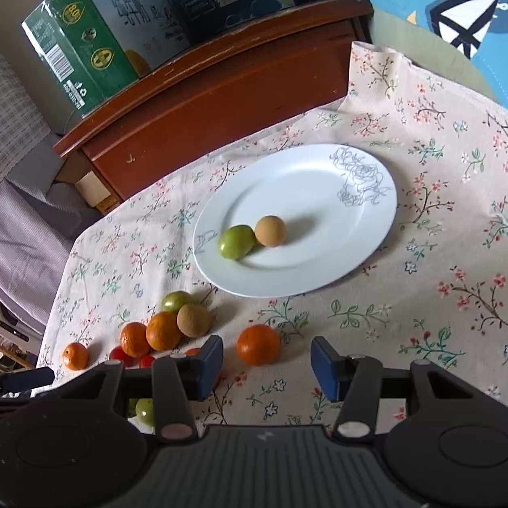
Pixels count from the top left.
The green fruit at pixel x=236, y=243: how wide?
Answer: 1.4 inches
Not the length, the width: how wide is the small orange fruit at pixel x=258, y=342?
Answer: 1.2 inches
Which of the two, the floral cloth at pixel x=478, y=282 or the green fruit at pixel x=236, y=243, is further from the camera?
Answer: the green fruit
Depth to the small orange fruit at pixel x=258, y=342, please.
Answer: 7.9 inches
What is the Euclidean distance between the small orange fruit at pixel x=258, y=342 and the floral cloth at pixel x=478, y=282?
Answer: 6.5 inches
